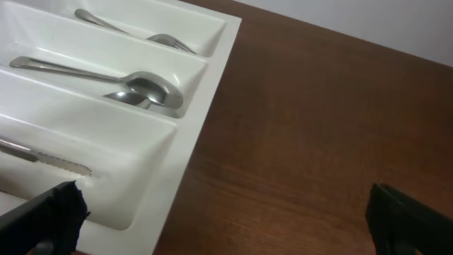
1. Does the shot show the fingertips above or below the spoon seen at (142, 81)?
below
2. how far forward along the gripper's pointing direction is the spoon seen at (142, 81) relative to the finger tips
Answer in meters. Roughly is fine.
0.23m
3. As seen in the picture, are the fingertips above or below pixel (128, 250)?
above
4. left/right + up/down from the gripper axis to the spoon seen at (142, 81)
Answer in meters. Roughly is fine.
0.09m left, 0.06m down
